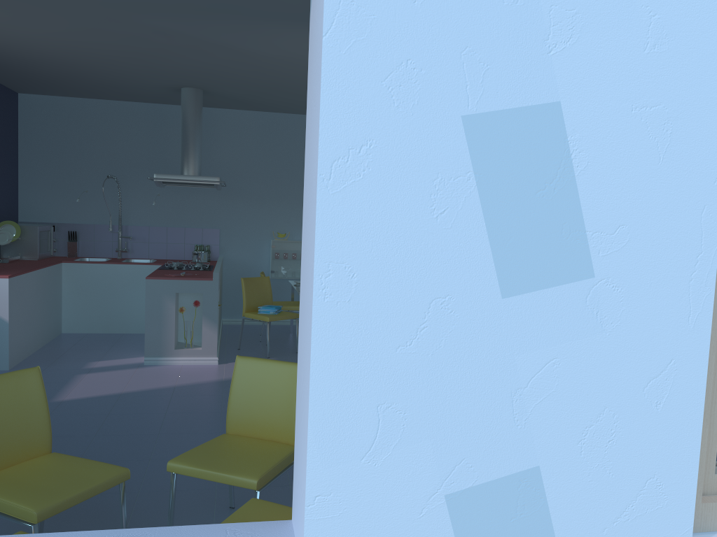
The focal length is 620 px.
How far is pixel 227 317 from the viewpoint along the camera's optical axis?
733cm

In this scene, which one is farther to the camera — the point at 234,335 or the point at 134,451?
the point at 234,335

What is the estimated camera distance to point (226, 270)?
286 inches

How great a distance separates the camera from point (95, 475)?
2.19 metres

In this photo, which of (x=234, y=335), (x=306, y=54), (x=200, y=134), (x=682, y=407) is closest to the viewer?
(x=682, y=407)

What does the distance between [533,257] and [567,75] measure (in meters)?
0.32

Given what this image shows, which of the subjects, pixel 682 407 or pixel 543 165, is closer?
pixel 543 165

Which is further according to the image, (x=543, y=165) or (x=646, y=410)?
(x=646, y=410)

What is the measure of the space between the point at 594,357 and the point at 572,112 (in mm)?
441

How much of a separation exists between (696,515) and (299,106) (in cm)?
609

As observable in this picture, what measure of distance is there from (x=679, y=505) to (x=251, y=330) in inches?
241

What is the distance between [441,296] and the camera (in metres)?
1.06

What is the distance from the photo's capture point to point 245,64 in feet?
16.2

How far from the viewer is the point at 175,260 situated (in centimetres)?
704

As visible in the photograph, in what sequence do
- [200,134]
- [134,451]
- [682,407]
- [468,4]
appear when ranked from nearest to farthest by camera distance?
[468,4], [682,407], [134,451], [200,134]

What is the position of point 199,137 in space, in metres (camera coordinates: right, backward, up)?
(-1.55, -6.07, 1.28)

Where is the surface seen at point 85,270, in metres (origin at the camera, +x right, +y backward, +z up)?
(-2.81, -6.41, -0.02)

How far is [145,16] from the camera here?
12.5 feet

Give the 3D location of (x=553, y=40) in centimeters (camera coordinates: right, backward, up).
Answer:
(33, -106, 39)

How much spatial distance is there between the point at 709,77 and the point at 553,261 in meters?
0.44

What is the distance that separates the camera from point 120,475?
2.22 metres

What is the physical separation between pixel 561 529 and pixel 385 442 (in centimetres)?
39

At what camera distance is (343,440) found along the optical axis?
3.45 ft
